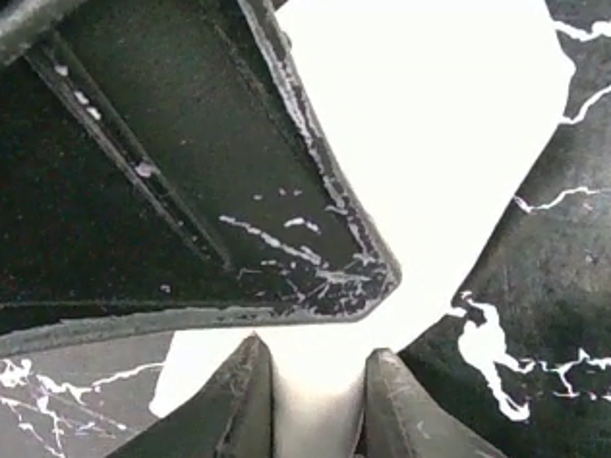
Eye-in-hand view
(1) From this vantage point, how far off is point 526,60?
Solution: 5.7 inches.
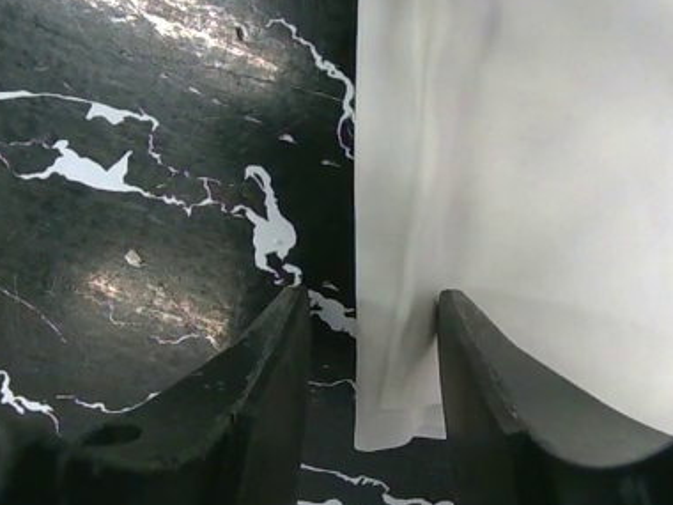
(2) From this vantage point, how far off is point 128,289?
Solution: 6.0 inches.
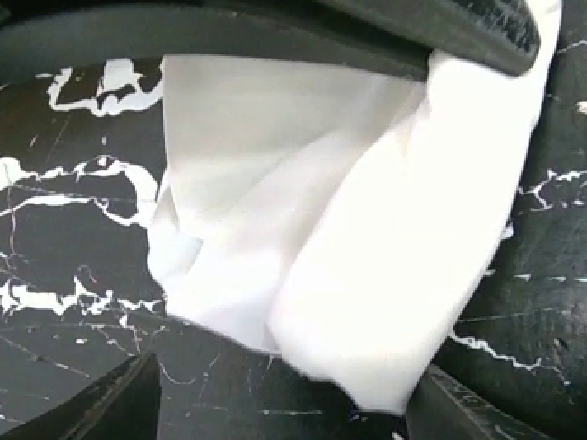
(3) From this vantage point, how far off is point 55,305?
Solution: 8.5 inches.
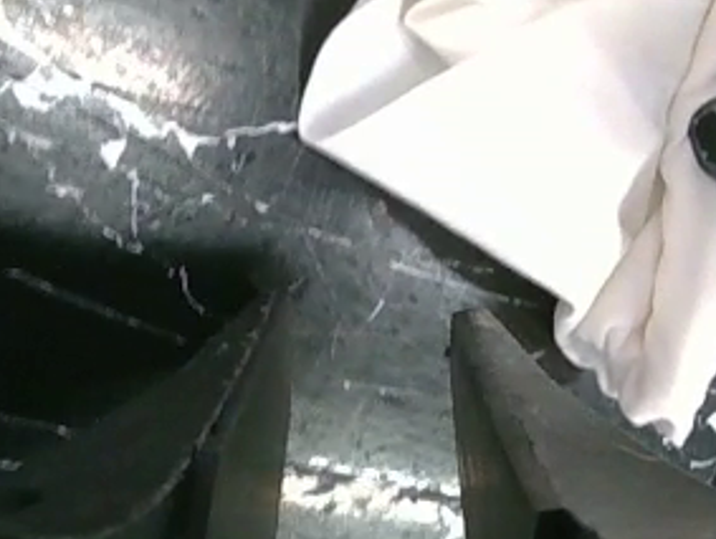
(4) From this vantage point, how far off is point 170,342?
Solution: 5.7 inches.
